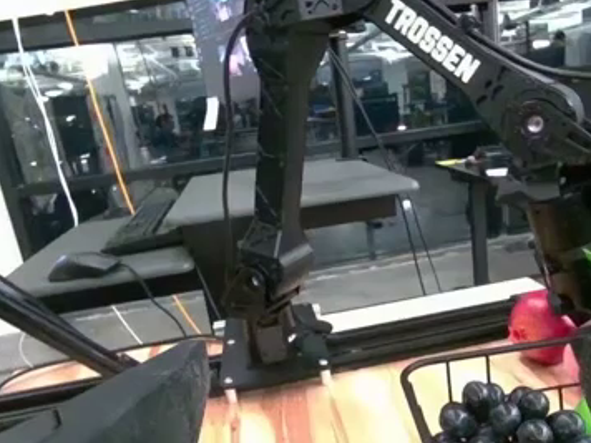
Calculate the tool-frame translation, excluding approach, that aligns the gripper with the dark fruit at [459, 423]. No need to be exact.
Go 6 cm right and 17 cm down.
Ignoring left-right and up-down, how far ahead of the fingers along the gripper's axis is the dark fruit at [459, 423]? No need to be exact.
About 21 cm along the axis.
